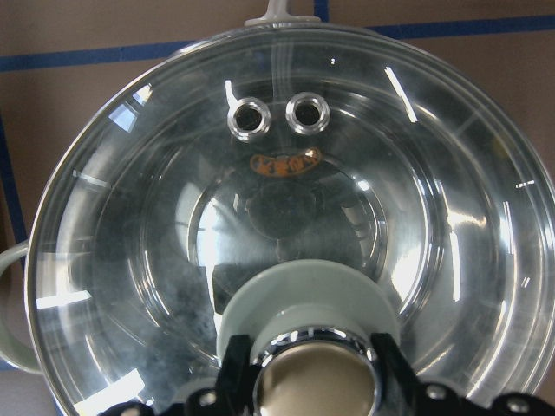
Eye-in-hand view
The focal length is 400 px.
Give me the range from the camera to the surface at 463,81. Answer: ~6.2 inches.
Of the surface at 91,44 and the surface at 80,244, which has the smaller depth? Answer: The surface at 80,244.
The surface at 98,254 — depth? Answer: ~7.3 inches.
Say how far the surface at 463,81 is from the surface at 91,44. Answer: ~9.5 inches.
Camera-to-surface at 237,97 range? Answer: ~7.0 inches.
